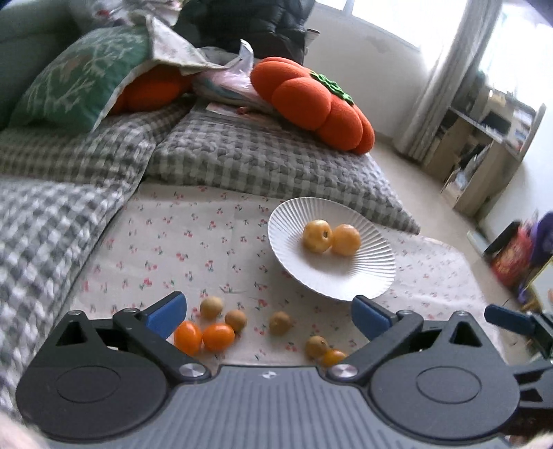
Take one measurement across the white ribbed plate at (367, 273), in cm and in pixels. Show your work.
Physical size ≈ 21.1 cm
Opposite edges: (273, 210), (388, 287)
Size in pixels = √((388 − 273)² + (287 − 210)²) = 138 px
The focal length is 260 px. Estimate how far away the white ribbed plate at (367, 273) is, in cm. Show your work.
Depth = focal length × physical size / size in pixels = 260 × 21.1 / 138 = 39.8 cm
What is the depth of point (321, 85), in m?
0.524
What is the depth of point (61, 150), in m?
0.358
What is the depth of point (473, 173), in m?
1.477
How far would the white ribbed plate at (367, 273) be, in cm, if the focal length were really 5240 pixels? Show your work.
Depth = focal length × physical size / size in pixels = 5240 × 21.1 / 138 = 801.2 cm
